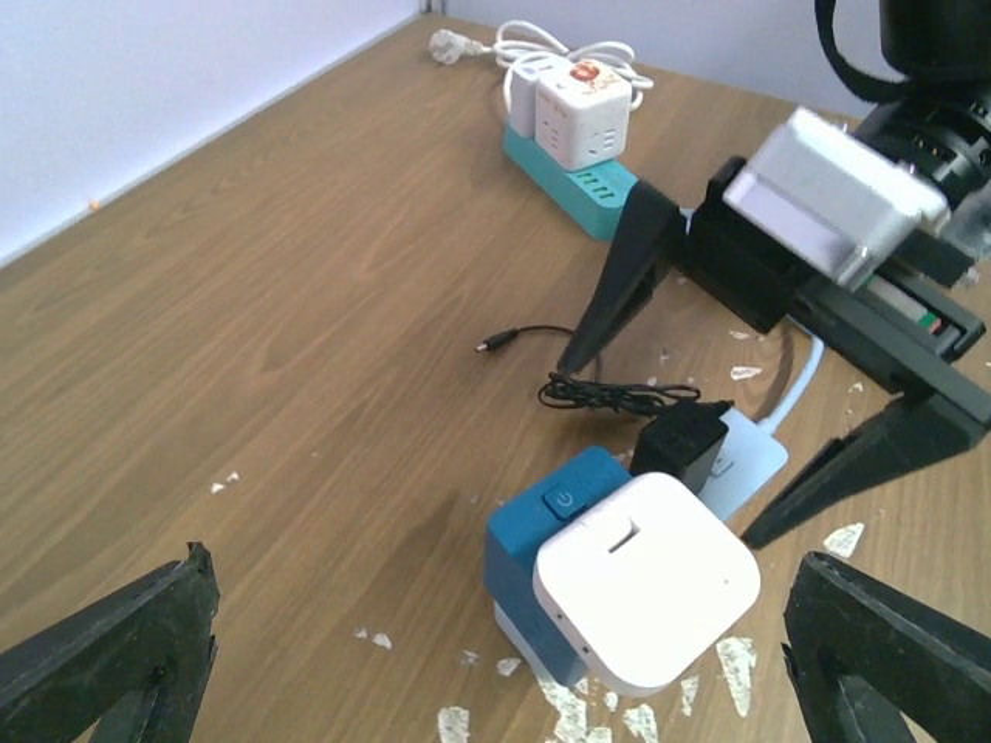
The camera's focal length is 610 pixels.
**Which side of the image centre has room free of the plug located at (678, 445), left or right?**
Left.

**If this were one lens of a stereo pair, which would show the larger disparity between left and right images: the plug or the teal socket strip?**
The plug.

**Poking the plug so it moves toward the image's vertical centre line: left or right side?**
Right.

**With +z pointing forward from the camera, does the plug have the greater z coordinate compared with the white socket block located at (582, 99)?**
No.

